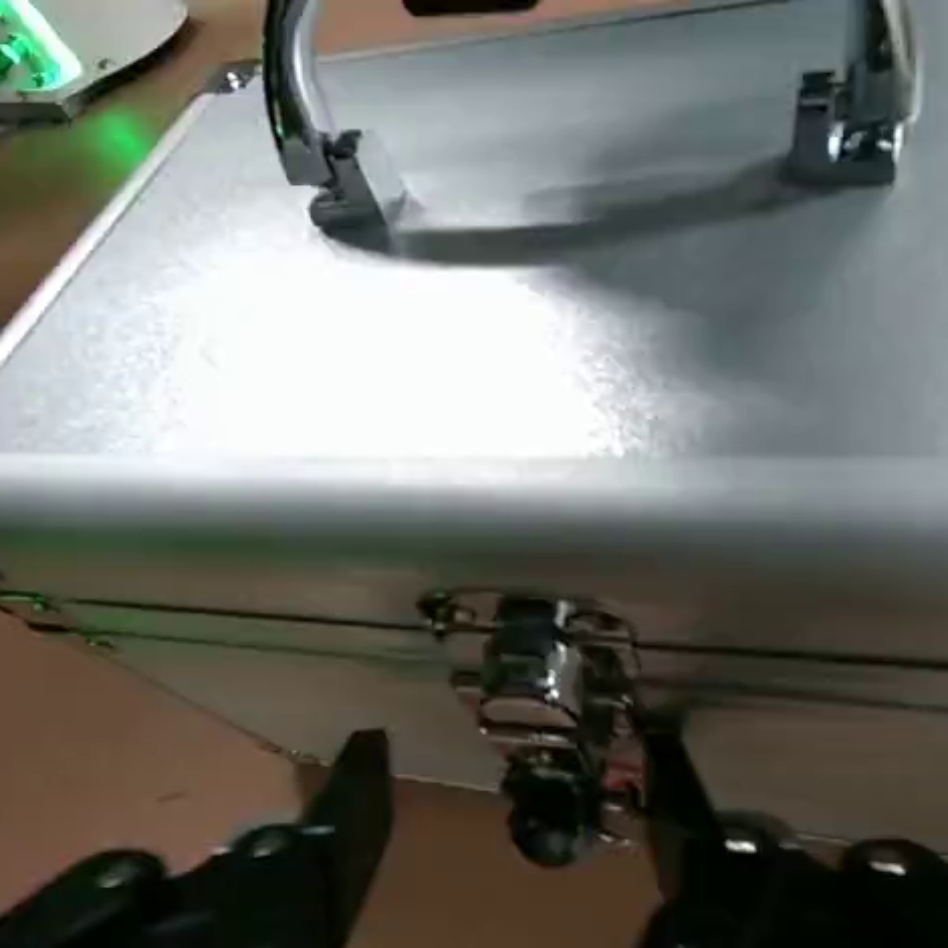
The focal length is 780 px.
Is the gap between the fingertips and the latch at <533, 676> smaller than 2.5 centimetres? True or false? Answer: False.
